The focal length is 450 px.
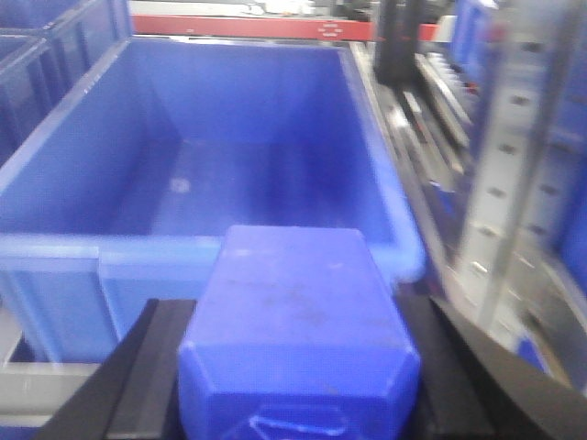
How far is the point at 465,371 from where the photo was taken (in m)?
0.082

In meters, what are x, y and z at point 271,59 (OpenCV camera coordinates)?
(-0.034, -0.220, 0.684)

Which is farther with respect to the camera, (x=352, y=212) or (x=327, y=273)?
(x=352, y=212)

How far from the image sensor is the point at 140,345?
0.087 metres

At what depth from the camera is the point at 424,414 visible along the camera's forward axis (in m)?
0.073

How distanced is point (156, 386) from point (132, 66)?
0.685 meters

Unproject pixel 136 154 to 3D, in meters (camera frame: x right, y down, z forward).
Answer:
(-0.245, -0.079, 0.711)

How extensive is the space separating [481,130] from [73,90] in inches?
17.82

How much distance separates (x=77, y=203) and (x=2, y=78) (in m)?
0.216

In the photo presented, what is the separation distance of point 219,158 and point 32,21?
599 millimetres

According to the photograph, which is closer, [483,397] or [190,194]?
[483,397]

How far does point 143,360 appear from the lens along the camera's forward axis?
0.270 ft

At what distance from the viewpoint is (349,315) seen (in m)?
0.081

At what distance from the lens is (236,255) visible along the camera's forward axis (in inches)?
4.03

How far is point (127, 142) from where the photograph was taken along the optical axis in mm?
674

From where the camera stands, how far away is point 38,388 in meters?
0.412

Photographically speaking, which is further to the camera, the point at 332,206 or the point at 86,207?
the point at 332,206
